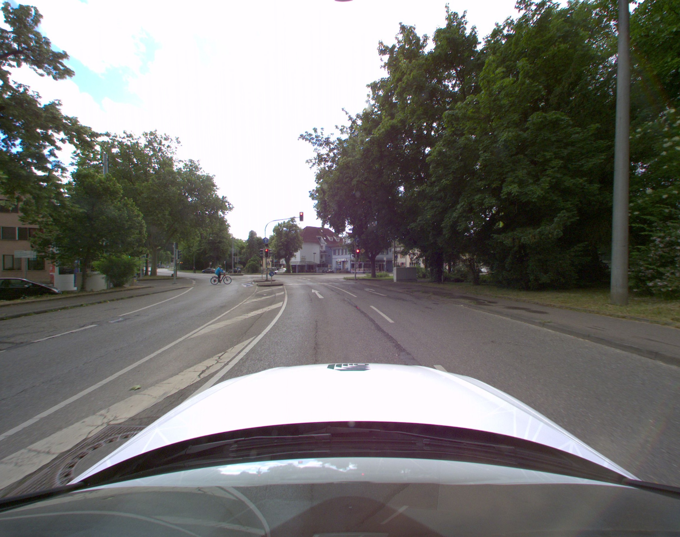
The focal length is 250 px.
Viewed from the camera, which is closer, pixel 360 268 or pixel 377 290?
pixel 377 290

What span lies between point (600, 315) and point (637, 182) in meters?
7.01

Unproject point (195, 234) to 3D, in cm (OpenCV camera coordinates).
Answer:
(-2660, -565, 4533)

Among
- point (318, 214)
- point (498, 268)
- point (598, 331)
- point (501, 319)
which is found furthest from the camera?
point (318, 214)

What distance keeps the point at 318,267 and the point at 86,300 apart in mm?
58741

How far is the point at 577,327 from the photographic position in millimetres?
5362

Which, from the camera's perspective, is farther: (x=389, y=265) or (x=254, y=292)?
(x=389, y=265)

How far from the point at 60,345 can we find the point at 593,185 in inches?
608

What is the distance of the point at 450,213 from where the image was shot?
11.4 m

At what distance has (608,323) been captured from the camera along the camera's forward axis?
5762mm

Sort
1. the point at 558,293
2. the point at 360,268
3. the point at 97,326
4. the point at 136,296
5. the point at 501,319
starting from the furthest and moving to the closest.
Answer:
the point at 360,268 → the point at 136,296 → the point at 558,293 → the point at 97,326 → the point at 501,319

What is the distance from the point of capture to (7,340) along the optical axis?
19.0 feet

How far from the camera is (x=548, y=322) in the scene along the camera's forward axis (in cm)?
585

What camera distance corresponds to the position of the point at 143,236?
16.0 m

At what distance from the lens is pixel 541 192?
8188 millimetres

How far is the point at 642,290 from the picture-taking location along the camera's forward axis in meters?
7.94

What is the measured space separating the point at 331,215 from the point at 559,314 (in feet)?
68.2

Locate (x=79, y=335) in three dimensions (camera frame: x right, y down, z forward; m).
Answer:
(-6.54, 1.67, 6.27)

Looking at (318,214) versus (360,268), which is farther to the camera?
(360,268)

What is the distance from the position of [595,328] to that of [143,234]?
835 inches

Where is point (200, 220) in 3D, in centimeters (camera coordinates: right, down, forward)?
(-1993, -628, 3502)

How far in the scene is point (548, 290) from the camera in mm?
11103

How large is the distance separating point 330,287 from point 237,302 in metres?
8.01
